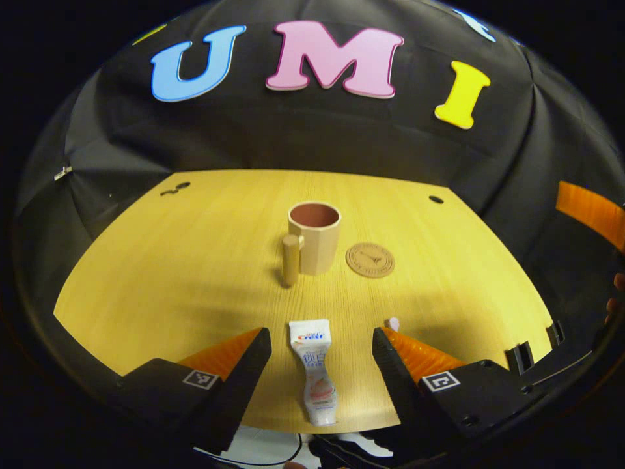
Tell me how far into the scene the toothpaste tube seen at [314, 372] sits, measured from the camera. Answer in centimeters.

~18.4 centimeters

From the viewpoint of this shot, is the point at [306, 368] under 9.4 centimeters away?

no

Determine the additional camera distance of the point at [427, 169] over the point at [226, 331]. Answer in centimeters.

~37.0 centimeters

nearer the camera? the point at [208, 234] or the point at [188, 148]

the point at [208, 234]

So how far away from us is the point at [459, 374] in this picture? Answer in centimeters.

~5.4 centimeters

